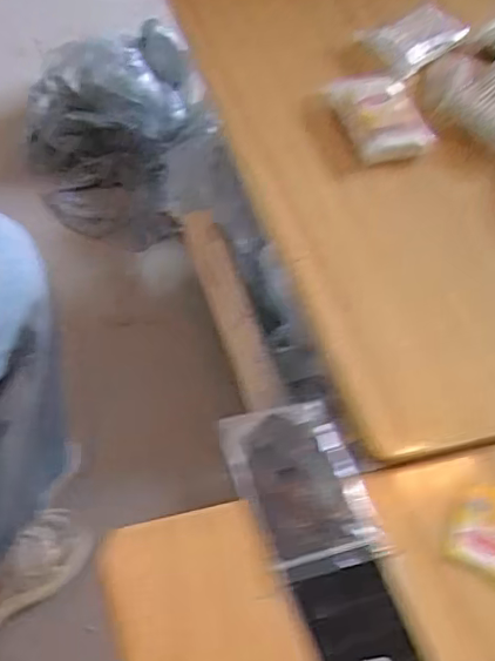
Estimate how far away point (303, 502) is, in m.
0.390
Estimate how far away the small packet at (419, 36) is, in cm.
59.2
